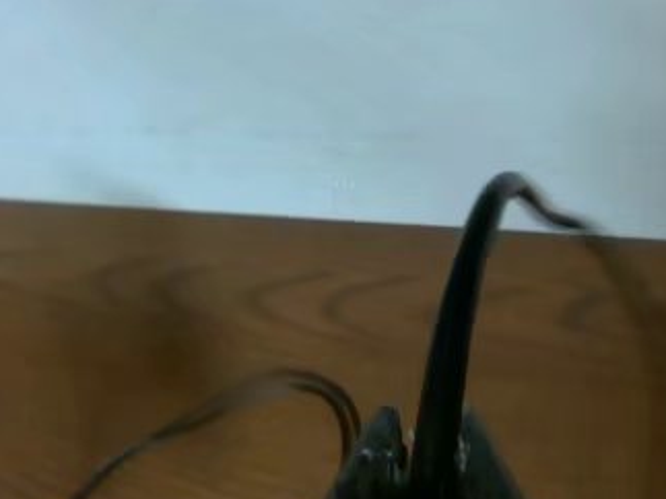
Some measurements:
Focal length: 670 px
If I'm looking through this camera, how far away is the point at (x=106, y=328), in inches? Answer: 30.7 in.
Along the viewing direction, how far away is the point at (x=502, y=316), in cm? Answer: 64.1 cm.
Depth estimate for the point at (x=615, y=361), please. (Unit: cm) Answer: 58.3 cm.
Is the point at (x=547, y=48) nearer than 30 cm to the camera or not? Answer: Nope.
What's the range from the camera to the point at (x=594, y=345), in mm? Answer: 597 mm.
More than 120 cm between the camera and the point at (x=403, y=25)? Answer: Nope.
